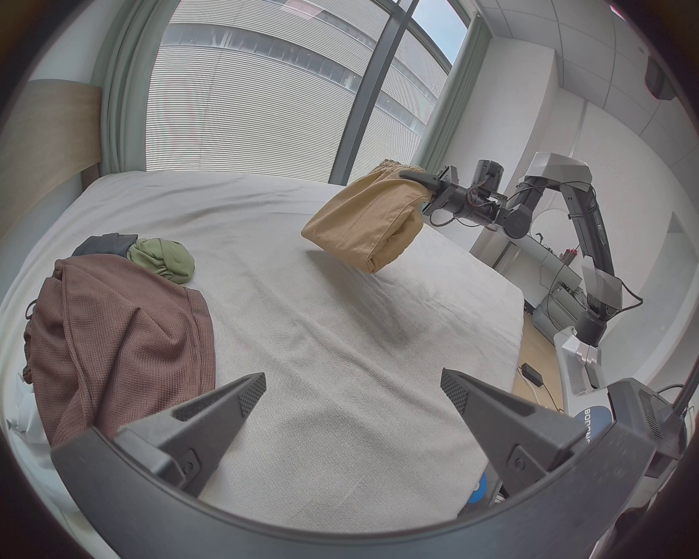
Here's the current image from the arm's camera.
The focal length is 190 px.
measured depth of the surface at (x=355, y=273)	44.2 cm
camera depth of the surface at (x=400, y=197)	29.3 cm
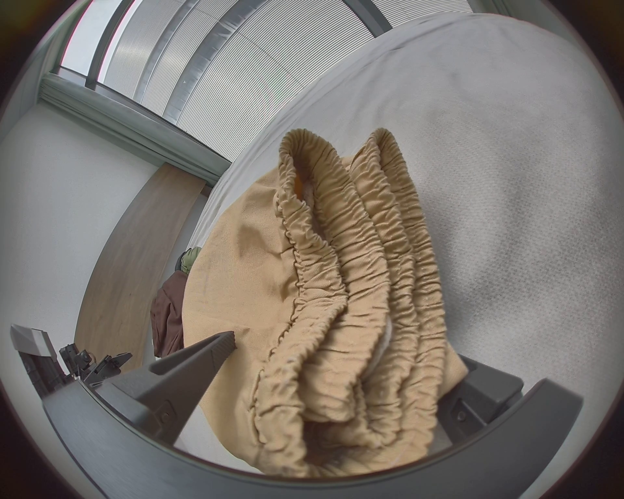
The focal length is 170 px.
measured depth of the surface at (x=397, y=197)	7.2 cm
camera depth of the surface at (x=395, y=168)	7.2 cm
